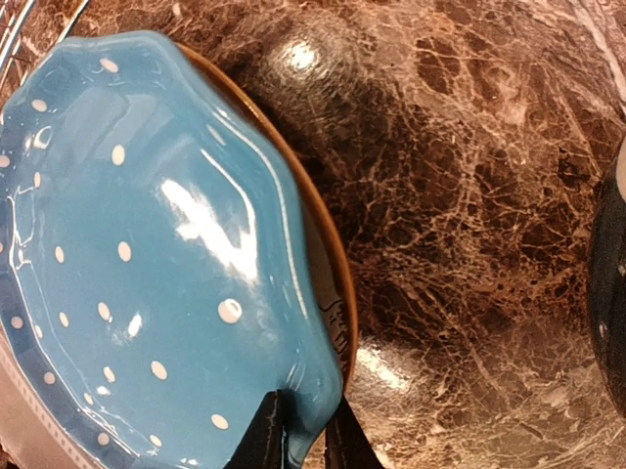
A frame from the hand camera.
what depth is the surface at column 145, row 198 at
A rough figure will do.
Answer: 10 centimeters.
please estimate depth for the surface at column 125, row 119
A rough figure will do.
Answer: 9 centimeters.
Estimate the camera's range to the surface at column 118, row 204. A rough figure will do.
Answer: 10 centimeters.
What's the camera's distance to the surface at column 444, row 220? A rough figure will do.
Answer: 10 centimeters.
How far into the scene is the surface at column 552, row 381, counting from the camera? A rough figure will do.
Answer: 10 centimeters.
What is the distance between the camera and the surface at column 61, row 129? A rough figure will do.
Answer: 10 centimeters.
